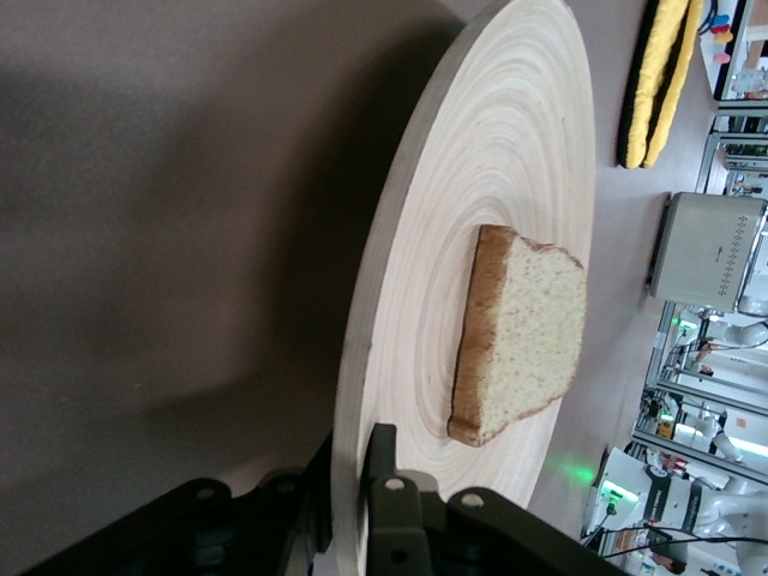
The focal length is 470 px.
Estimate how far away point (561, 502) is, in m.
0.770
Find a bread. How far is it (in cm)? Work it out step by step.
Location: (526, 300)
Opposite edges: (508, 424), (535, 243)
Size in the image = √((535 - 508)² + (424 - 243)²) = 183 px
Actual size ≈ 10.8 cm
Distance = focal length · actual size / size in the image = 470 · 10.8 / 183 = 27.7 cm
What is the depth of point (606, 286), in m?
0.665
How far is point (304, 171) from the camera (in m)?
0.160
